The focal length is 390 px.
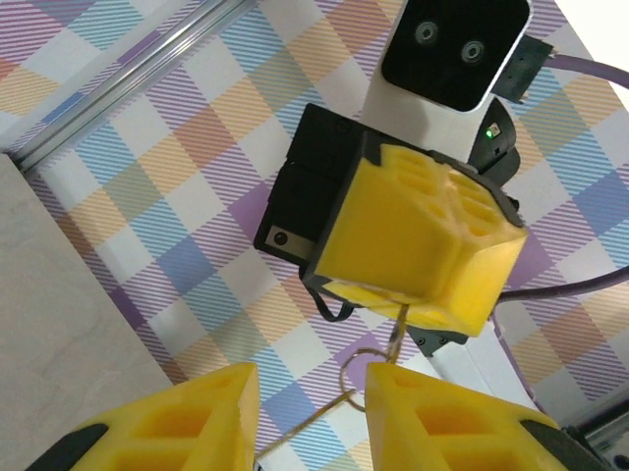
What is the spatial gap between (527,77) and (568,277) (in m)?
0.696

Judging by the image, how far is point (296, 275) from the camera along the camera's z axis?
0.739m

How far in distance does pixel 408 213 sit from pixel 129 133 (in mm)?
764

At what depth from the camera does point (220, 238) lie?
0.741 metres

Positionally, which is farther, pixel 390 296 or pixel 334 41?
pixel 334 41

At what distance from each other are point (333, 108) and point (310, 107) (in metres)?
0.592

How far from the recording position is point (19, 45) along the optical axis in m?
0.516

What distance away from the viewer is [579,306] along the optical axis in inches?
28.00

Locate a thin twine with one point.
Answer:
[359, 366]

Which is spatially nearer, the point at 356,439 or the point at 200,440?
the point at 200,440

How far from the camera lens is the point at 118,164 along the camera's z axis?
739 mm

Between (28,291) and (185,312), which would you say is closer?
(28,291)

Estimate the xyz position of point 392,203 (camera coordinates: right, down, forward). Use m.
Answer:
(0.020, -0.008, 0.094)

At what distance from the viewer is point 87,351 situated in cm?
56.1

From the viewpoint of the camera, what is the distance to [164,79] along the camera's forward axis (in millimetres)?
721

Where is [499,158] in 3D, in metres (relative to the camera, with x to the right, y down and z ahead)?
(0.116, -0.048, 0.233)

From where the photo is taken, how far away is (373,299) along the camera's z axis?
0.118 metres

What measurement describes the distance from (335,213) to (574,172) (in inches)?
29.48
